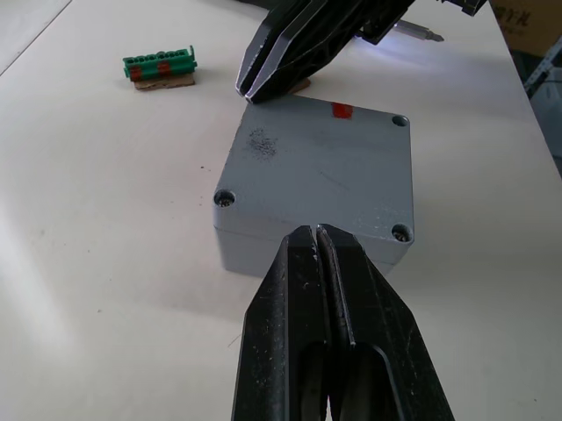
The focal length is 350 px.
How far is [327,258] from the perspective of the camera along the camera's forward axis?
78 mm

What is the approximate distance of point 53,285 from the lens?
163 millimetres

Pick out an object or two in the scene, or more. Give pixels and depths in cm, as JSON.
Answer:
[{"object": "tabletop", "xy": [106, 228], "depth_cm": 18.1}, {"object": "lid", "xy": [320, 167], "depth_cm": 14.2}]

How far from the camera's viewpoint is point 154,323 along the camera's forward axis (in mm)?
157

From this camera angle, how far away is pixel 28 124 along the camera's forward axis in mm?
218

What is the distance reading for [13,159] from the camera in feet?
0.661

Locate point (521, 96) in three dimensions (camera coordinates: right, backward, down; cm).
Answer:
(19.5, -27.9, -9.2)

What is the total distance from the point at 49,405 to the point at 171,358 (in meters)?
0.048

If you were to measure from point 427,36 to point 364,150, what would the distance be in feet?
0.751

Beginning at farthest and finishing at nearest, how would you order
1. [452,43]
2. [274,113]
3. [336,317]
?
[452,43] → [274,113] → [336,317]

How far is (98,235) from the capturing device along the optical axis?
0.178 metres

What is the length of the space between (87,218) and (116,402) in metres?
0.093

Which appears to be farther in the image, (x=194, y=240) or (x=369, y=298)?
(x=194, y=240)

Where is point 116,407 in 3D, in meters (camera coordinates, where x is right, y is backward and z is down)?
(-0.066, -0.137, 0.080)

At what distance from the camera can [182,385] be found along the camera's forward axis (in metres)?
0.144

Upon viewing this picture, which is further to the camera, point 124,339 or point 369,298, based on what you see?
point 124,339

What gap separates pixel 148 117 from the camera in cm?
22.9
